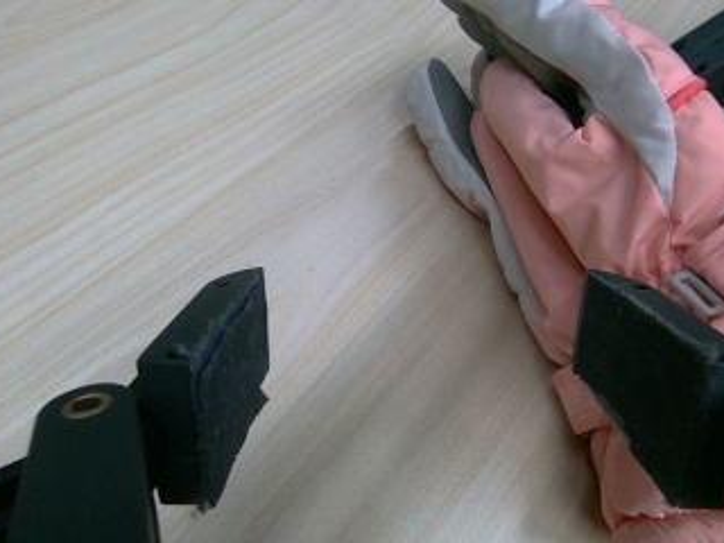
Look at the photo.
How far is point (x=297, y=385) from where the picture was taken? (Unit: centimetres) 17.0 centimetres
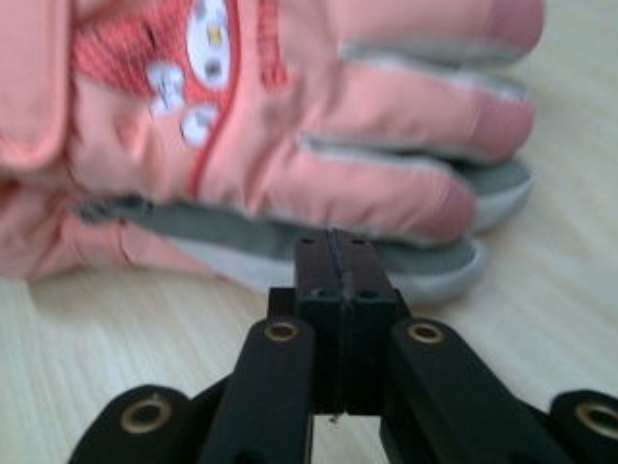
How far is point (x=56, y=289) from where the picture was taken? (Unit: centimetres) 16.5 centimetres
